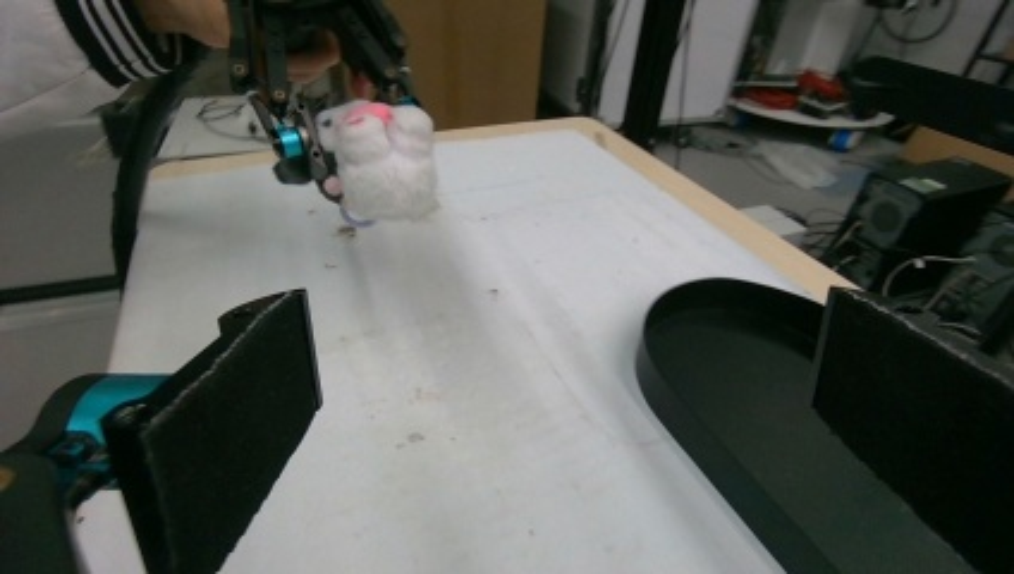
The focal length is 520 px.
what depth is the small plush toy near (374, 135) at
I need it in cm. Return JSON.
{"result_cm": 23.5}
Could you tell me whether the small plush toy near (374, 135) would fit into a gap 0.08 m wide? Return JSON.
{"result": true}
